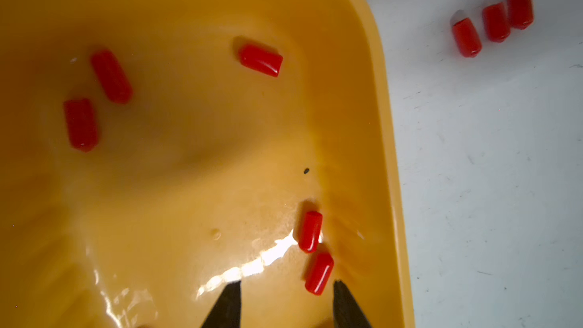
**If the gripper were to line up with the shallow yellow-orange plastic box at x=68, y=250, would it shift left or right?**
left

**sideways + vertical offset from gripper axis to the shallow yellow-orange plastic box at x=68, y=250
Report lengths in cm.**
11.3 to the left; 2.1 down

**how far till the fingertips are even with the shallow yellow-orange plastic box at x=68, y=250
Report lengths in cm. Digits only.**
3.8

